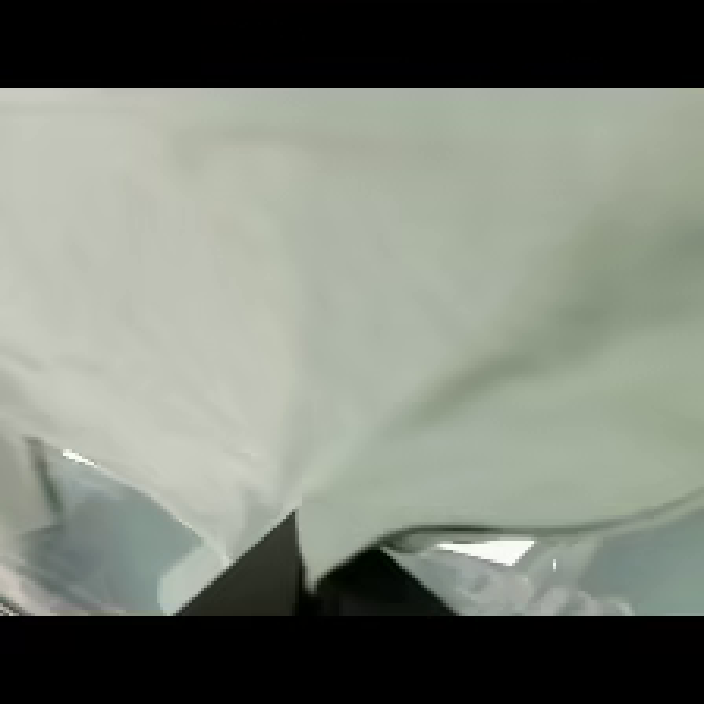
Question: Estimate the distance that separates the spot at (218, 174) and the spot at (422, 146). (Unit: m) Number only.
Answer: 0.084

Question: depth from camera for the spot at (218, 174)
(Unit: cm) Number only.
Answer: 24.2

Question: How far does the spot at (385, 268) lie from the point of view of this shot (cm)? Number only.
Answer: 21.2

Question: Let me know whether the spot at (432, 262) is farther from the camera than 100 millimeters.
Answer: Yes.

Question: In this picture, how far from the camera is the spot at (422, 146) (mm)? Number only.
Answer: 184

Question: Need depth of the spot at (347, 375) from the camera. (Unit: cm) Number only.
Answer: 24.7

